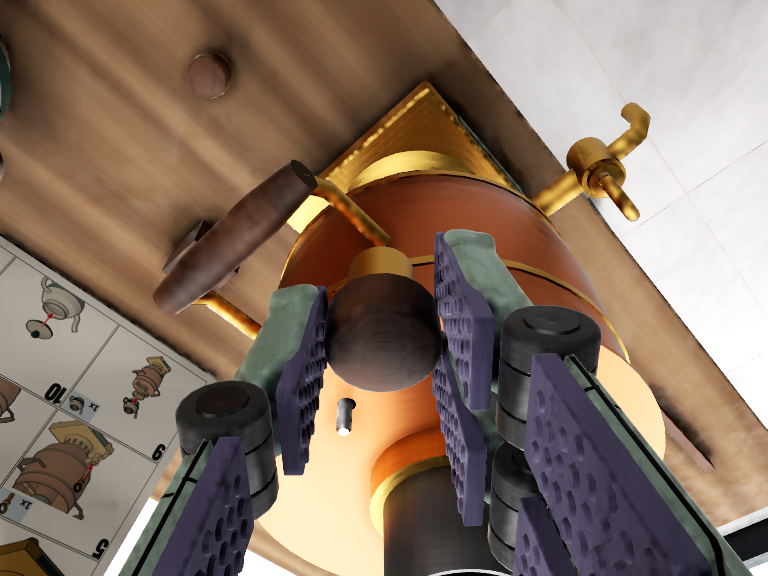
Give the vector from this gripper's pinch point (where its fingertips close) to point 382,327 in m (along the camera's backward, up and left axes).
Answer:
(0.001, 0.006, 0.000)

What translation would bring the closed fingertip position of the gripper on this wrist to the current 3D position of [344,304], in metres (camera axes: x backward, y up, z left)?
(-0.003, 0.010, 0.008)

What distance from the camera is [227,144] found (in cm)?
45.5

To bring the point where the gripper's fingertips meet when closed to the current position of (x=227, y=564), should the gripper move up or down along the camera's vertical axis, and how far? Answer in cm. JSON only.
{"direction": "down", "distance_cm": 2.4}

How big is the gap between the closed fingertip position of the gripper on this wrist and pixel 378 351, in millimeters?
2

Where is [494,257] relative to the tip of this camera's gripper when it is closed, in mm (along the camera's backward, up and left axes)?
(8, 21, -23)

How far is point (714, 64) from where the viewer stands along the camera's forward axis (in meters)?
1.145

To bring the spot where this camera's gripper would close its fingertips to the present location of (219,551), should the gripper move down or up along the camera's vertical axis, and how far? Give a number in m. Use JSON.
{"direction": "down", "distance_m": 0.021}

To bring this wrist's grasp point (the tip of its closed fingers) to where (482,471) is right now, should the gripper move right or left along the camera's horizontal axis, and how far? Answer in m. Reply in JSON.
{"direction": "right", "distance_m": 0.018}

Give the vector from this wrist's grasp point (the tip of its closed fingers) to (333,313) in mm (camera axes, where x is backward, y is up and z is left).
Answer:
(-4, 8, 11)

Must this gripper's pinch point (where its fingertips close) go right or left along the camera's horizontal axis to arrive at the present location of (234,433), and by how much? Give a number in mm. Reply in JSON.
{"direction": "left", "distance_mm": 22}

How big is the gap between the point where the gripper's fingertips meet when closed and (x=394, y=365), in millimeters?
6

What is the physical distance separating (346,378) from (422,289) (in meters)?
0.028

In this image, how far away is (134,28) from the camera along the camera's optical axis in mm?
406

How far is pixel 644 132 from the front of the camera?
1.056 feet

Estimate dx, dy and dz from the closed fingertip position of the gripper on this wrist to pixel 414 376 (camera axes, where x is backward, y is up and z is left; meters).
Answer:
(-0.008, -0.007, -0.008)

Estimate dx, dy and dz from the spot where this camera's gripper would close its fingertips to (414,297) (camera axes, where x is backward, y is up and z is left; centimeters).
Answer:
(-0.3, 1.2, -0.7)

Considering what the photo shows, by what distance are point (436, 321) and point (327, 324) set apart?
2.5cm

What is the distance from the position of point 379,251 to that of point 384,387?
0.036 m

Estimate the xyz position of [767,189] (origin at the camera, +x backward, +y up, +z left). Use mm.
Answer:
(-1301, 219, -852)
